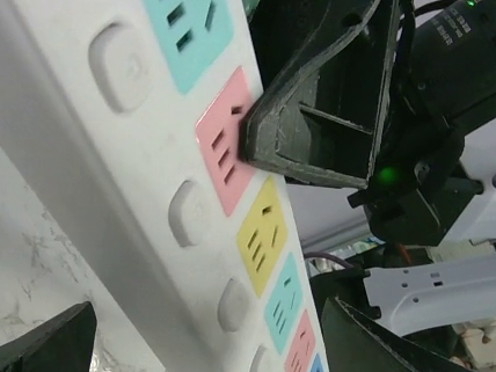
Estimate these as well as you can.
Moving your eyes upward from the bottom of the picture, which do you hit first: the yellow outlet or the socket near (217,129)? Answer in JSON. Answer: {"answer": "the yellow outlet"}
Which of the socket or the yellow outlet sits with a smaller gap to the image's lower border? Answer in JSON. Answer: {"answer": "the yellow outlet"}
